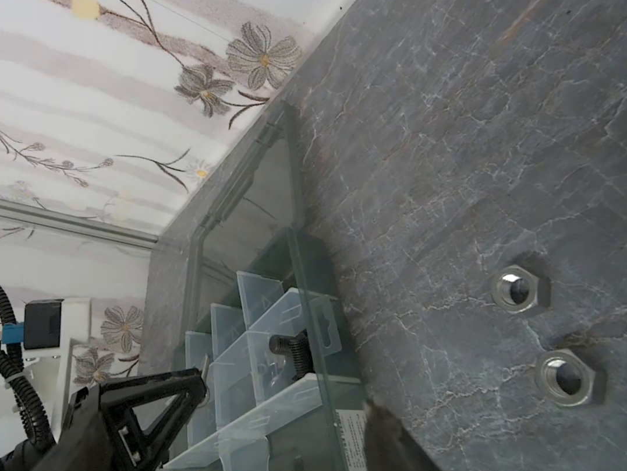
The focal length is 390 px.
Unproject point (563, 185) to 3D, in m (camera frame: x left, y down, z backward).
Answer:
(-0.132, -0.027, -0.246)

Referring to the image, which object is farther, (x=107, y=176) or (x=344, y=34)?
(x=107, y=176)

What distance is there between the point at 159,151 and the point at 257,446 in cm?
51.1

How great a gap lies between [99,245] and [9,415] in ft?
1.229

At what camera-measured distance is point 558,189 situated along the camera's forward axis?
248 millimetres

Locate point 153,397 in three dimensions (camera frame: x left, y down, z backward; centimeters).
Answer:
(12.3, 11.8, -29.4)

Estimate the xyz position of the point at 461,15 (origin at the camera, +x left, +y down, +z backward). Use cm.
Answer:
(-10.9, -15.8, -32.1)

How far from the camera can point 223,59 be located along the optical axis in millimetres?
540

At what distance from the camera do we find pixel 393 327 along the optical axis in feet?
1.031

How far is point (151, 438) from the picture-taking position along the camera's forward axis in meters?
0.296

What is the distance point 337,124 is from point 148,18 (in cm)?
29.2

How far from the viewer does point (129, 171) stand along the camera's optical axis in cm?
73.2

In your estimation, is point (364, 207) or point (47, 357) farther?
point (364, 207)

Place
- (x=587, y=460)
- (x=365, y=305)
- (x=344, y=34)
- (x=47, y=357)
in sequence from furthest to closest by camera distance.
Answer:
(x=344, y=34) > (x=365, y=305) > (x=47, y=357) > (x=587, y=460)

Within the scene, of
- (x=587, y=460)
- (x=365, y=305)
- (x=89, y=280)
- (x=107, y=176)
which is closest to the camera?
(x=587, y=460)

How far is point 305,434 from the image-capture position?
365 mm

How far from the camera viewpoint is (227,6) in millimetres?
475

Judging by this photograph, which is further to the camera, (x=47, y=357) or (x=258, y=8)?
(x=258, y=8)

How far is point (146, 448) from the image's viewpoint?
0.950 ft

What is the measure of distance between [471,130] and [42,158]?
731mm

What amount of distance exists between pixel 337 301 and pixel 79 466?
288 mm

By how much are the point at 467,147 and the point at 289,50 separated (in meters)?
0.334

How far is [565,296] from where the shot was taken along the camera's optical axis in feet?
0.773
